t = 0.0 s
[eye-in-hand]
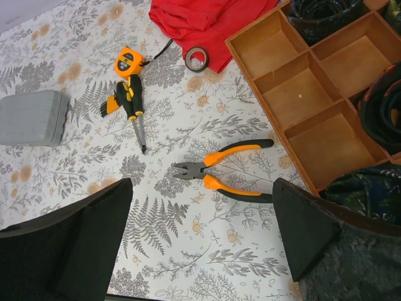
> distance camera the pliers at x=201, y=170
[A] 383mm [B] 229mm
[A] 383mm
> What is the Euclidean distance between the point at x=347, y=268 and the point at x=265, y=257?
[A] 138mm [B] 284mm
[B] 284mm
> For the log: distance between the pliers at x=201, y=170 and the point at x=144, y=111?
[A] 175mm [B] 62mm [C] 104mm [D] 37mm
[A] 175mm
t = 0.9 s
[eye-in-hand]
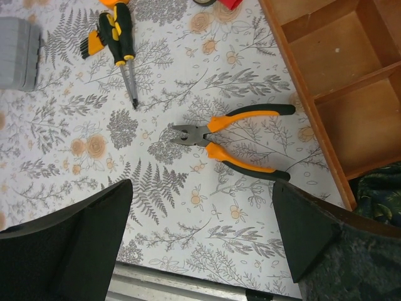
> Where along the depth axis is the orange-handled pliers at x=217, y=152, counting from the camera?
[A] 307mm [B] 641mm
[A] 307mm
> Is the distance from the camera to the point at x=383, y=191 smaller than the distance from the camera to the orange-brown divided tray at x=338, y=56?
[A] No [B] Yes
[B] Yes
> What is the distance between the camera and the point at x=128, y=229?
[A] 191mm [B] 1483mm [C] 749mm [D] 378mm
[D] 378mm
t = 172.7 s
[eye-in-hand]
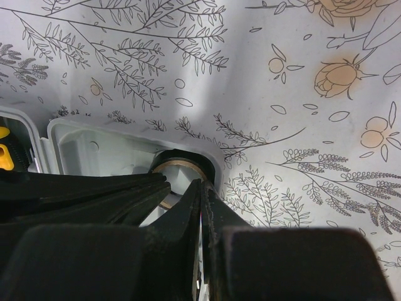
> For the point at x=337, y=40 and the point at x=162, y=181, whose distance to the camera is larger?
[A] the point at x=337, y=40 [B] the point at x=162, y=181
[B] the point at x=162, y=181
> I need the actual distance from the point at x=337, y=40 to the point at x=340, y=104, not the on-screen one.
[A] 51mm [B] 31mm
[B] 31mm
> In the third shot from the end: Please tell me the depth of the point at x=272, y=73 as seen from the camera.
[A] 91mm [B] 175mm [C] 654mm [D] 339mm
[D] 339mm
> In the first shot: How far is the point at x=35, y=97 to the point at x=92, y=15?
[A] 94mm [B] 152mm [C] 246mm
[C] 246mm
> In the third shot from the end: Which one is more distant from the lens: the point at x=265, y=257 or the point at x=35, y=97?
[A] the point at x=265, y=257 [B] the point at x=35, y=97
[B] the point at x=35, y=97
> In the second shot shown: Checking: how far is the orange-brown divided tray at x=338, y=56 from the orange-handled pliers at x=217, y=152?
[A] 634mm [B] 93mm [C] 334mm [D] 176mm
[D] 176mm
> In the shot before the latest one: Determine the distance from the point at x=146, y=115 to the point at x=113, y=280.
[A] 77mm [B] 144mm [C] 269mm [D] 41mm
[C] 269mm
